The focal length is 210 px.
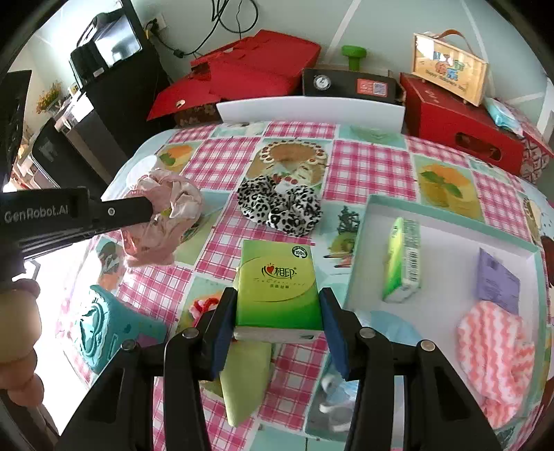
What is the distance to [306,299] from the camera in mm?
110

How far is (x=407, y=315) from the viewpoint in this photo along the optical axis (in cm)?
15.7

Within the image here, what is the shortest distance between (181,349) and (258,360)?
116 millimetres

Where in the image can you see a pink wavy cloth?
[493,350]

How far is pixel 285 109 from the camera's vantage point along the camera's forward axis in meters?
0.366

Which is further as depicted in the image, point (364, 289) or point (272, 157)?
point (272, 157)

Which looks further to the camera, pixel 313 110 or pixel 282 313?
pixel 313 110

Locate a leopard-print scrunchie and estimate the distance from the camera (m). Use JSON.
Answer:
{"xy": [280, 206], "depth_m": 0.220}

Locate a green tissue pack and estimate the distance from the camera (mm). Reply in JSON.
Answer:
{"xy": [279, 288], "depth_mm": 112}

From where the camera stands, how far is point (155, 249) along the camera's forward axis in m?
0.133

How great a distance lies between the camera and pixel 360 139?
285 millimetres

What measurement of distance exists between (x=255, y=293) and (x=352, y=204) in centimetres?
17.2

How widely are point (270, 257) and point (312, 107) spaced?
0.347m

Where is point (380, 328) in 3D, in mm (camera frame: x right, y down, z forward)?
(80, 69, 139)

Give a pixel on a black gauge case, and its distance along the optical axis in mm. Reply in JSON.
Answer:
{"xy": [350, 85], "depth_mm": 292}

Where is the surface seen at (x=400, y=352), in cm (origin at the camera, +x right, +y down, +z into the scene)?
(5.1, 4.7, 6.7)

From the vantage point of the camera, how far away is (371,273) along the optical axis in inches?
7.31

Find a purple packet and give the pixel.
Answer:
[497, 278]

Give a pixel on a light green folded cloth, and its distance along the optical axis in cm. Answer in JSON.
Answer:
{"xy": [246, 382], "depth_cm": 14.6}

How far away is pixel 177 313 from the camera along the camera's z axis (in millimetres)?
207

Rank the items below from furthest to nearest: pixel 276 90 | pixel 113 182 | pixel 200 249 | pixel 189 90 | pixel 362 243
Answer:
1. pixel 189 90
2. pixel 113 182
3. pixel 276 90
4. pixel 200 249
5. pixel 362 243

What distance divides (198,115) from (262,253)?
648 millimetres

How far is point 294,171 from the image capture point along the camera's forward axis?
277 mm
